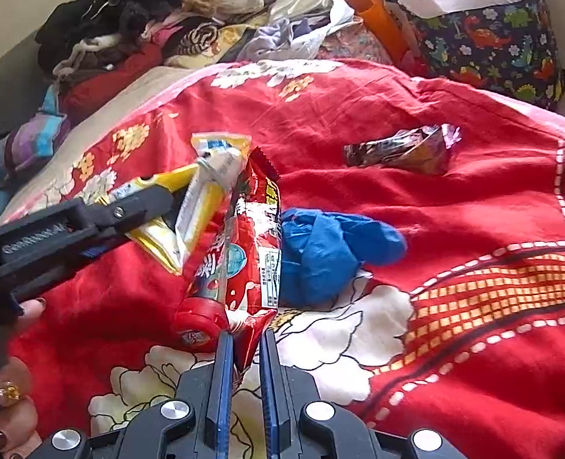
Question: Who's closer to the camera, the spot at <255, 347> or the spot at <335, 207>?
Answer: The spot at <255, 347> is closer to the camera.

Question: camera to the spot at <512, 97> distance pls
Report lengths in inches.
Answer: I'd say 34.3 inches.

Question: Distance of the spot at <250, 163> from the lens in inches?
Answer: Roughly 6.7 inches from the viewpoint.

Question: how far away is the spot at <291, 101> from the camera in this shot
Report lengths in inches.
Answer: Around 13.8 inches.

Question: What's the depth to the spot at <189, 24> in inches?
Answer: I'd say 55.5 inches.

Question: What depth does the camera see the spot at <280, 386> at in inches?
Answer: It's roughly 3.4 inches from the lens.

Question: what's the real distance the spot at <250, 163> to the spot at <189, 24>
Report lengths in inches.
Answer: roughly 63.3 inches

